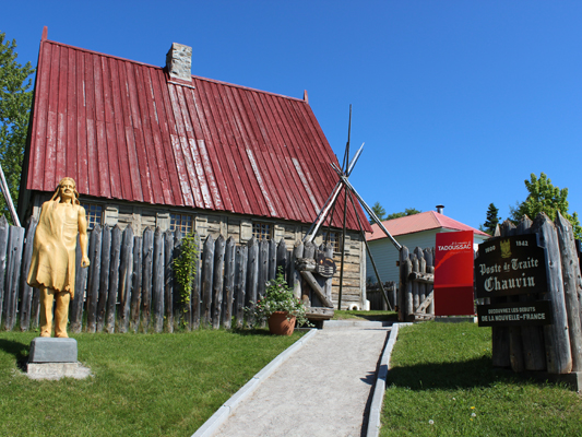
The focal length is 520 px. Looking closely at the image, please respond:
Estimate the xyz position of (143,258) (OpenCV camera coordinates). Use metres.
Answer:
(-3.05, 0.82, 10.74)

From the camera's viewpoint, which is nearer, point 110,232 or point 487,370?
point 487,370

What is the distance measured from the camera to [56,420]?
565 centimetres

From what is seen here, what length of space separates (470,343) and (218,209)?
31.2 ft

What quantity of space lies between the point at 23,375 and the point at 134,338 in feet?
9.97

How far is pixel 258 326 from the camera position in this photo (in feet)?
38.0

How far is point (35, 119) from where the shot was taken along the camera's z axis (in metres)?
15.7

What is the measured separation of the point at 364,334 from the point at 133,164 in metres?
9.42

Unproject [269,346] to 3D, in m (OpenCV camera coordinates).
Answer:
(-0.40, 2.39, 9.61)

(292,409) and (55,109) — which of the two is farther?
(55,109)

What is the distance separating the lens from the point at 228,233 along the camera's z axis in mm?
16768

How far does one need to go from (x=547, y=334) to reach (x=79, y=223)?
660cm

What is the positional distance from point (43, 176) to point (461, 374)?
12084mm

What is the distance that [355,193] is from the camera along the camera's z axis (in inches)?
684

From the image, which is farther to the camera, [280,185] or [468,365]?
[280,185]

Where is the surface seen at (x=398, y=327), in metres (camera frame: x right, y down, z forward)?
(2.28, 2.31, 10.93)

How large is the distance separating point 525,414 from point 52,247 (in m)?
6.39

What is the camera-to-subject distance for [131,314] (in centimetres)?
1044

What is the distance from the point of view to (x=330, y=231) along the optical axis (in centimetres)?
1844

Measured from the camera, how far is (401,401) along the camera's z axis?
20.6ft

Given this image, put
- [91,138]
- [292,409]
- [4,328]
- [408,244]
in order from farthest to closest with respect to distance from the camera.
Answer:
1. [408,244]
2. [91,138]
3. [4,328]
4. [292,409]

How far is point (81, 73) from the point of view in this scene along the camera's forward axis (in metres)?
18.4

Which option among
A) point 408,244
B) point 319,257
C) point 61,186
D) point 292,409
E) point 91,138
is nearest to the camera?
point 292,409
